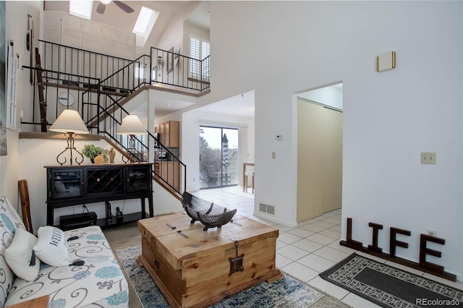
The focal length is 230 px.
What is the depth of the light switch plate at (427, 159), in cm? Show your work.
Opposite edges: (420, 158), (436, 158)
Physical size ≈ 17.0 cm
Apparent size = 436 − 420 = 16 px
Depth = focal length × physical size / apparent size = 230 × 17.0 / 16 = 244.4 cm
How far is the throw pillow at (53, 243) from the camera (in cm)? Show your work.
Opposite edges: (52, 226), (52, 266)
Physical size ≈ 29.4 cm
Apparent size = 266 − 226 = 40 px
Depth = focal length × physical size / apparent size = 230 × 29.4 / 40 = 169.1 cm
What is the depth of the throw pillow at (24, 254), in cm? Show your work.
Opposite edges: (22, 228), (22, 279)
Physical size ≈ 33.0 cm
Apparent size = 279 − 228 = 51 px
Depth = focal length × physical size / apparent size = 230 × 33.0 / 51 = 148.8 cm
